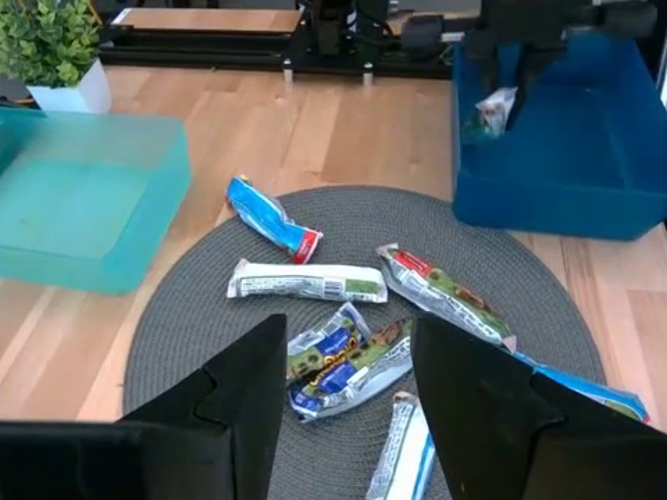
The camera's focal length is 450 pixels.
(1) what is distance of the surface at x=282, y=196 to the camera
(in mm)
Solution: The camera is 473 millimeters from the surface at x=282, y=196.
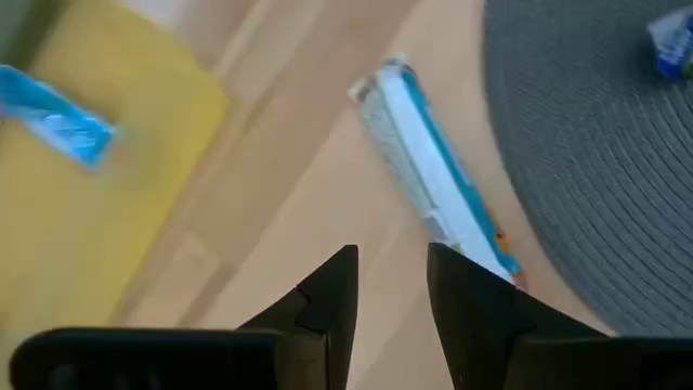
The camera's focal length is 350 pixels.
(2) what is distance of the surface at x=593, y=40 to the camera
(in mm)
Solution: The camera is 177 millimeters from the surface at x=593, y=40.
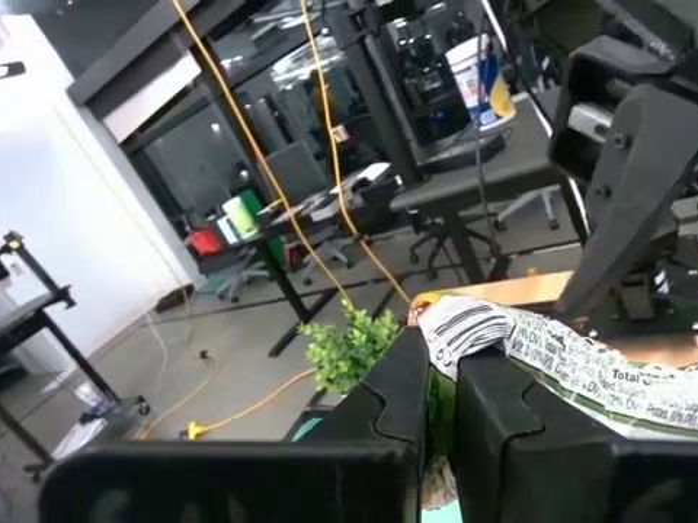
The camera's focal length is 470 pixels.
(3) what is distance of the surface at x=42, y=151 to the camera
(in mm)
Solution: The camera is 4366 millimeters from the surface at x=42, y=151.
